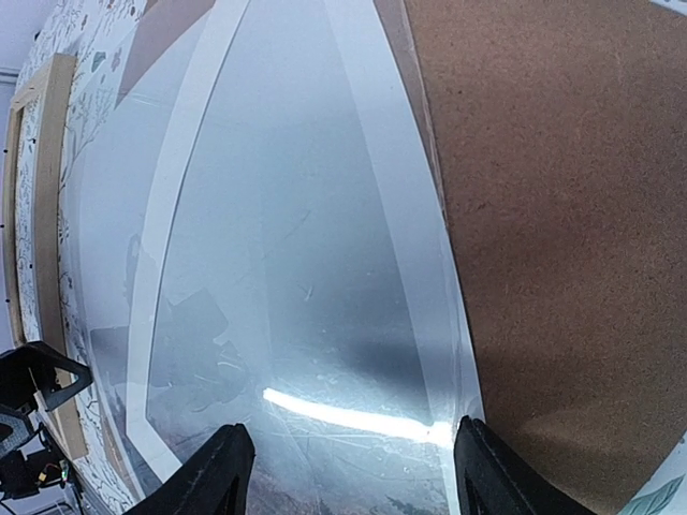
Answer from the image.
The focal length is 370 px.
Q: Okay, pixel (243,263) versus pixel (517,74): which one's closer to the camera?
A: Pixel (517,74)
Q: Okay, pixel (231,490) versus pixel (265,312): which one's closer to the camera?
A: Pixel (231,490)
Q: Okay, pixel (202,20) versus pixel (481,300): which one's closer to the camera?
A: Pixel (481,300)
